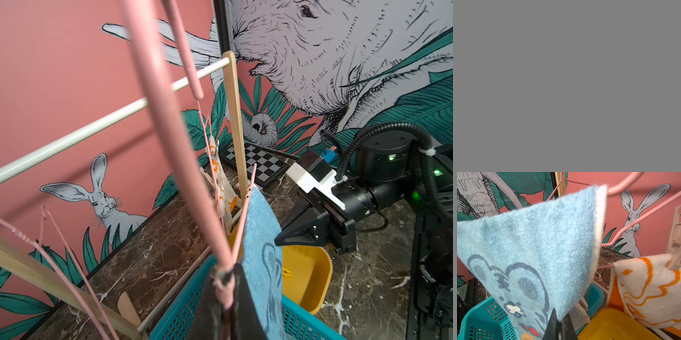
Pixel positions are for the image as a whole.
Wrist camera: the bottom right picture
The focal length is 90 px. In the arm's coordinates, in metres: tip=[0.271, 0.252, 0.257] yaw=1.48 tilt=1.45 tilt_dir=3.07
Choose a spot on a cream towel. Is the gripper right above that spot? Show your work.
Cream towel: at (652, 285)
Where the gripper would land: (559, 312)
Gap right in the picture ≈ 0.145 m
Gap up in the picture ≈ 0.053 m
Picture right, in the arm's axes = (cos(yaw), sin(yaw)) = (cos(1.48), sin(1.48)) = (0.091, 0.996)
Picture up, in the arm's axes = (-sin(yaw), cos(yaw)) = (-0.996, 0.091)
Move = gap right × picture right + gap up × picture up = 0.145 × (0.091, 0.996) + 0.053 × (-0.996, 0.091) = (-0.040, 0.149) m
Goal = tip + move = (0.271, 0.252) + (-0.040, 0.149) = (0.231, 0.401) m
Distance to move = √((-0.040)² + 0.149²) = 0.154 m
Lined up (within 0.02 m)? 0.154 ≥ 0.02, so no
